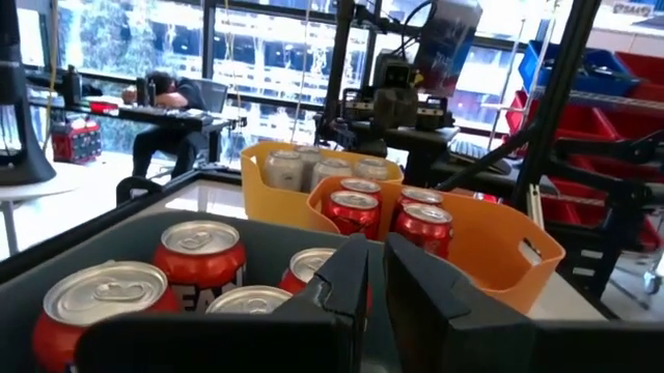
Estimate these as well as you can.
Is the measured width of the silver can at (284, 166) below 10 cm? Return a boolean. true
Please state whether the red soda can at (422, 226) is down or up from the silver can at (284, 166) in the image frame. down
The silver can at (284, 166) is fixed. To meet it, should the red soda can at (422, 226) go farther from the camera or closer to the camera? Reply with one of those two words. farther
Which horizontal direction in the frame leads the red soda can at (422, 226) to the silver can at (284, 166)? left
